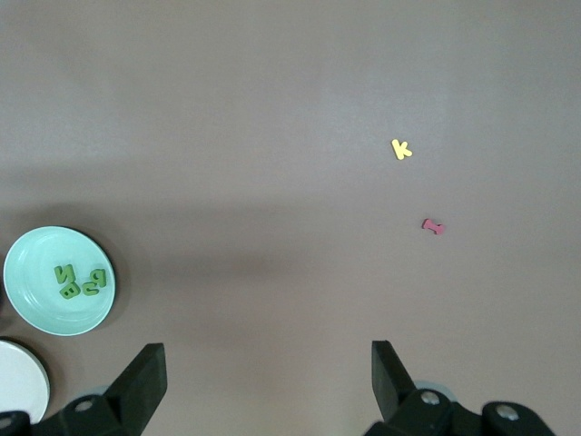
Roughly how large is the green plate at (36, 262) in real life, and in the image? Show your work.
Real size: about 20.2 cm
Edges: (17, 239), (101, 322)
Size in the image = sqrt((101 - 17)^2 + (322 - 239)^2) = 118 px
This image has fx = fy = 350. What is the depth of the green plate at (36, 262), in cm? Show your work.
Depth = focal length * real size / size in the image = 350 * 20.2 / 118 = 59.9 cm
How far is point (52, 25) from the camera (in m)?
0.560
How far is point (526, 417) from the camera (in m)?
0.092
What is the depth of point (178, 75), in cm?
56.2
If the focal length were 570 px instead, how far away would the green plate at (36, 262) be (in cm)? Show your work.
Depth = focal length * real size / size in the image = 570 * 20.2 / 118 = 97.6 cm
